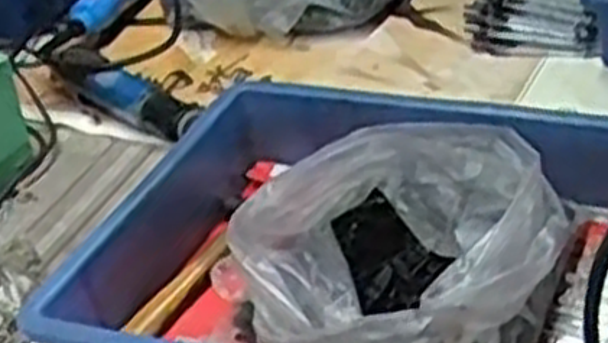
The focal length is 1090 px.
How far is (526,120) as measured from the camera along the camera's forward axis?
73.7 centimetres

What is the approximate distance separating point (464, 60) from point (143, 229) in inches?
14.04

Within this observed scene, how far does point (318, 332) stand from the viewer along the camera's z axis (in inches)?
23.73

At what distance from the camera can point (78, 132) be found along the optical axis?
95.1cm

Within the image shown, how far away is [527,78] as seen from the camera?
932 millimetres

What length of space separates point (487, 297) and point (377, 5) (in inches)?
19.74

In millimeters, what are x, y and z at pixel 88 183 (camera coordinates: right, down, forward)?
(-173, 10, 888)

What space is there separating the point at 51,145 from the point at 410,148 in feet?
1.328

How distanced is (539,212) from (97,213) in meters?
0.387

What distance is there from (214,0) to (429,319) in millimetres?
525

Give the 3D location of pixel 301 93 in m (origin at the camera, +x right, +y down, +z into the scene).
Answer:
(-0.002, -0.059, 0.824)

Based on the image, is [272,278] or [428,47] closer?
[272,278]

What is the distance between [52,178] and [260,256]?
1.033ft

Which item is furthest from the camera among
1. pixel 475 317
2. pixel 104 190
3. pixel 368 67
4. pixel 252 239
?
pixel 368 67

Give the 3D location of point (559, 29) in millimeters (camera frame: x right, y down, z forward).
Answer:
(226, -125, 952)

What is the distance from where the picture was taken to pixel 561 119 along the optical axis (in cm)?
73.3

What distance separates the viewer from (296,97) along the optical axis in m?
0.826

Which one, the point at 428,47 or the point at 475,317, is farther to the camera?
the point at 428,47

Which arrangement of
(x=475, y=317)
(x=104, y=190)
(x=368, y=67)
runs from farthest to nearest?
(x=368, y=67) > (x=104, y=190) > (x=475, y=317)

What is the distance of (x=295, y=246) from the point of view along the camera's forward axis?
2.242 feet

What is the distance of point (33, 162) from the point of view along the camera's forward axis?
930 millimetres

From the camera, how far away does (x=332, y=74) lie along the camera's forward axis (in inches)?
39.51

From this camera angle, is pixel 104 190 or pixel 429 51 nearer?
pixel 104 190
